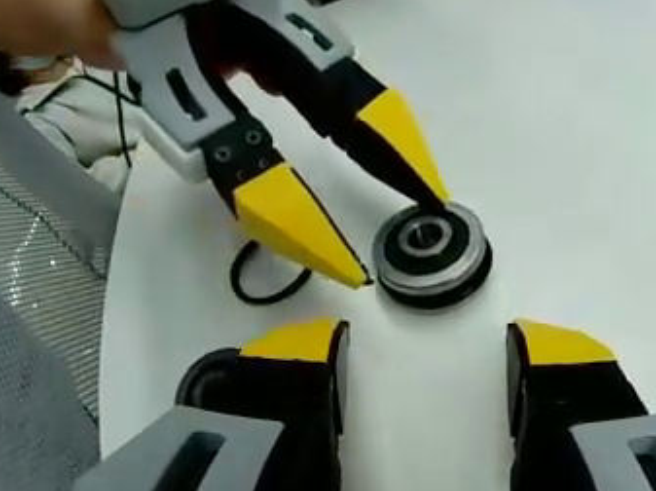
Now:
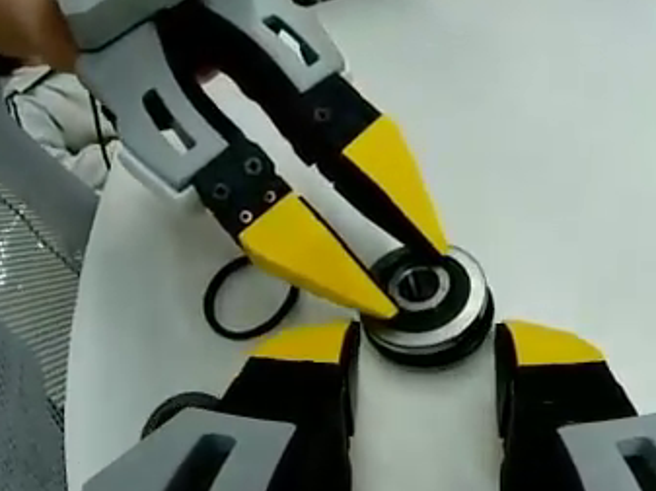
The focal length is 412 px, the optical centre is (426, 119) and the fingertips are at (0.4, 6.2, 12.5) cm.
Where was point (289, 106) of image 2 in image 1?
[310, 82]
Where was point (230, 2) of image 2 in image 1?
[256, 2]
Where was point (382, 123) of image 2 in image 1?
[389, 95]
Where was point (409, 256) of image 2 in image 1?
[413, 213]
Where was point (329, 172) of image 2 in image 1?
[342, 141]
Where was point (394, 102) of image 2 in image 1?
[397, 90]
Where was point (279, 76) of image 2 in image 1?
[301, 60]
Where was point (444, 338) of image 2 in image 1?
[447, 278]
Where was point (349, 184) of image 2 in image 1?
[358, 152]
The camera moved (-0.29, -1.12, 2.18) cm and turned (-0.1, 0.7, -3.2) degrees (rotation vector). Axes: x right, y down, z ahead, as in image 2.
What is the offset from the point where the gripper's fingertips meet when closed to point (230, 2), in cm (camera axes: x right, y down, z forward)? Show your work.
In image 1: (256, 2)
Lens distortion: too large to triangulate
Depth ≈ 13.3 cm
Right of the camera ≈ -7.1 cm
Down from the camera ≈ -4.2 cm
From the fingertips = (right, down, depth) - fingertips = (-7.1, -4.2, 13.3) - (0.4, 6.2, 12.5) = (-7.5, -10.4, 0.8) cm
Would the fingertips close on that exact spot? no
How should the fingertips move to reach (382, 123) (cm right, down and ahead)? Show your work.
In image 1: (389, 95)
Lens distortion: small
With the camera's turn undone = (389, 95) rotated by (0.1, -0.7, 3.2) degrees = (385, 92)
Parallax in y = 92 - 123 = -31 px
Pixels from centre = 92 - 119 = -27 px
Depth = (focal length × move down - pixels from centre × move ahead) / parallax = (412 × (-1.12) - (-27) × 2.18) / (-31) = (-461.44 - (-58.86)) / (-31) = -402.58 / (-31) = 13.0 cm
Right of the camera = (x - centre x) × depth / focal length = (382 - 426) × 13.0 / 412 = -1.4 cm
Down from the camera = (y - centre y) × depth / focal length = (123 - 119) × 13.0 / 412 = 0.1 cm
From the fingertips = (right, down, depth) - fingertips = (-1.4, 0.1, 13.0) - (0.4, 6.2, 12.5) = (-1.8, -6.1, 0.5) cm
Would the fingertips close on that exact spot? no
